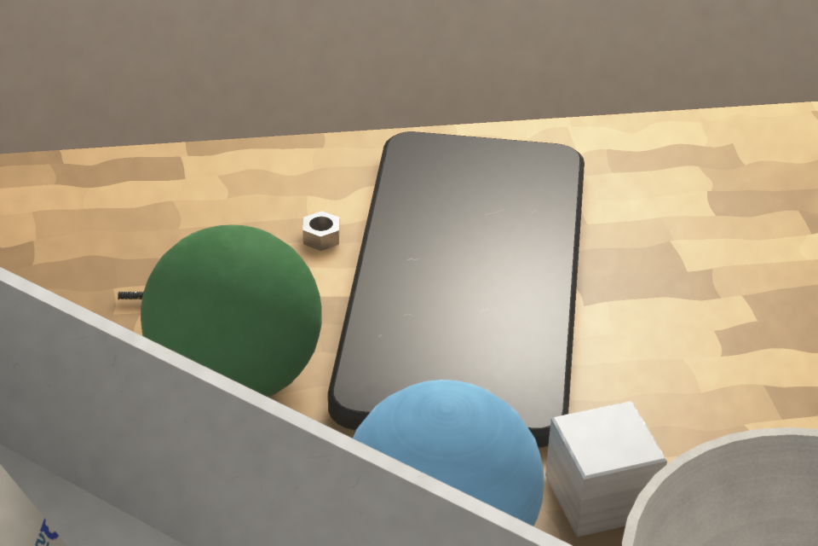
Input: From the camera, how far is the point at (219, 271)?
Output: 49.8 cm.
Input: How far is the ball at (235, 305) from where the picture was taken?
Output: 49.5 cm.
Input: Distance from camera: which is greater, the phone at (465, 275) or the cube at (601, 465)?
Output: The phone.
